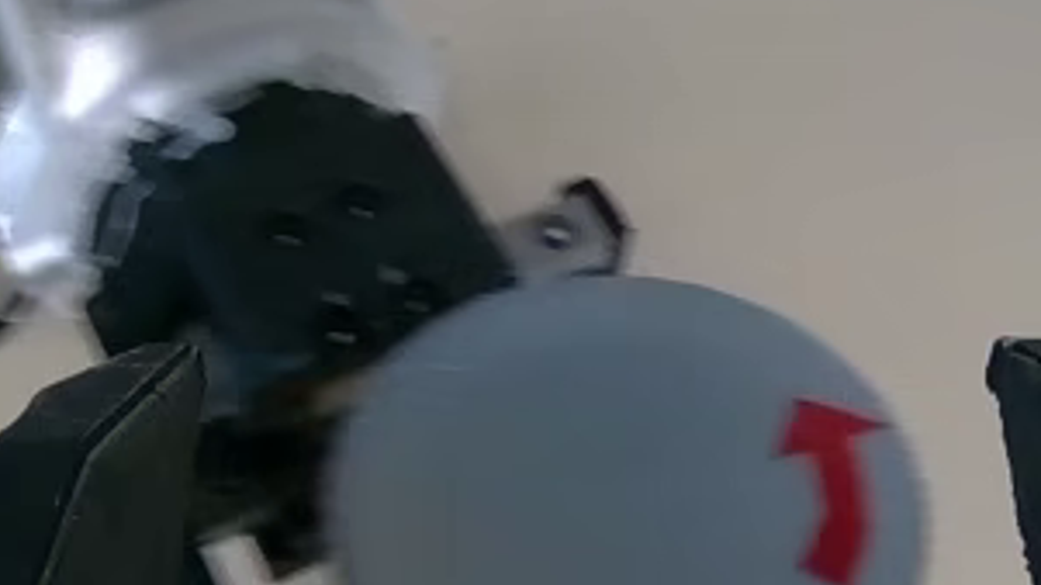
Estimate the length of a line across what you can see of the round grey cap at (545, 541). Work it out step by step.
Actual span ≈ 4.7 cm
Edge pixels: (333, 541), (921, 541)
Span in pixels = 921 - 333 = 588 px
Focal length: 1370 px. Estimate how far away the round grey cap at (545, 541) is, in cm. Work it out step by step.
Depth = focal length * actual span / span in pixels = 1370 * 4.7 / 588 = 11.0 cm
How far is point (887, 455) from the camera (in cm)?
11.3
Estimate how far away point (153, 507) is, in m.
0.110
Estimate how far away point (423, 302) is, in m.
0.162
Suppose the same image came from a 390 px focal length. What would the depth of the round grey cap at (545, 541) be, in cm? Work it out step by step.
Depth = focal length * actual span / span in pixels = 390 * 4.7 / 588 = 3.1 cm
